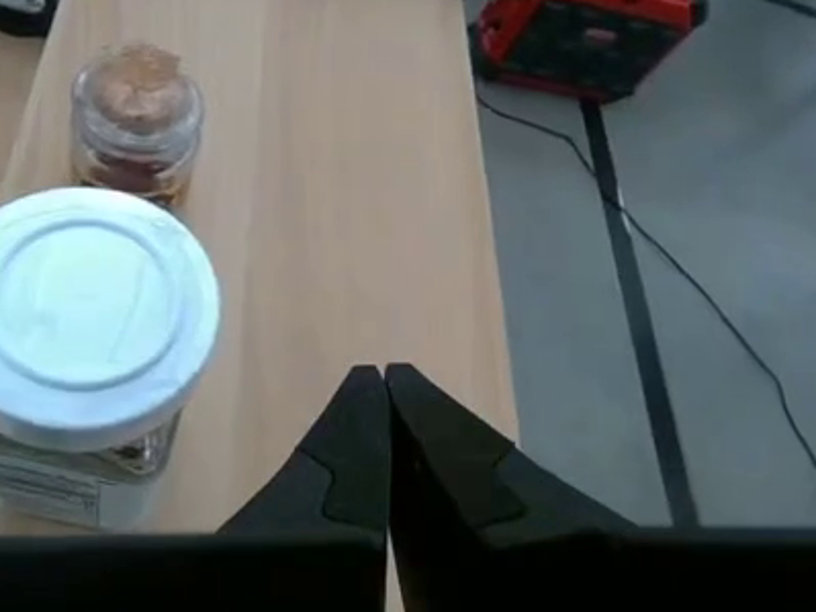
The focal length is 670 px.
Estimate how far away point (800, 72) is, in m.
2.584
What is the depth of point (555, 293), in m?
1.635
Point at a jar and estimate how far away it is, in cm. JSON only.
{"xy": [138, 105], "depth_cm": 19.5}
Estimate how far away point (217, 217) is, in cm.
25.3
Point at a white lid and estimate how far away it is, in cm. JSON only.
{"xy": [78, 283], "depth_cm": 11.3}
